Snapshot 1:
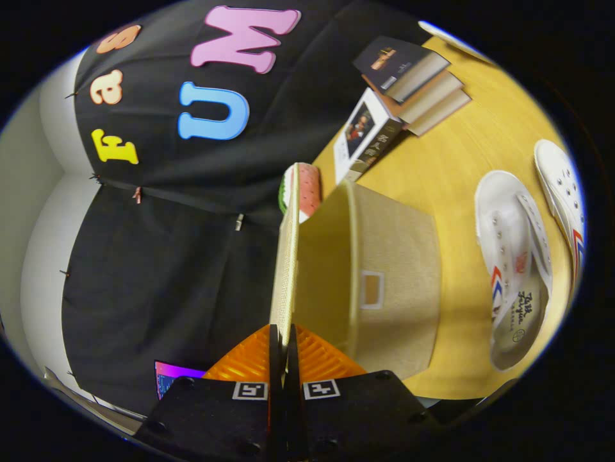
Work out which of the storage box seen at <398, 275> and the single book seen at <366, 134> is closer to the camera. The storage box
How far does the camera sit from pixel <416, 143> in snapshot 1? About 35.0 cm
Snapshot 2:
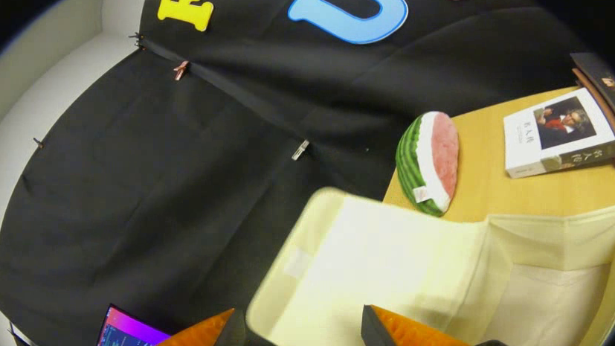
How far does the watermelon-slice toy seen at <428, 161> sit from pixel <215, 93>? About 93.5 cm
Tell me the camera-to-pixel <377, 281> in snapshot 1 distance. About 19.0 cm
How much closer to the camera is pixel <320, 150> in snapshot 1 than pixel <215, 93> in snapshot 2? 14.5 cm
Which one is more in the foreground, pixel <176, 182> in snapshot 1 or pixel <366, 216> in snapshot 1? Pixel <366, 216> in snapshot 1
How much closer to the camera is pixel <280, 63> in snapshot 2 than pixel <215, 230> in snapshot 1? 30.8 cm
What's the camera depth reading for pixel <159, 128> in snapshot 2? About 88.1 cm
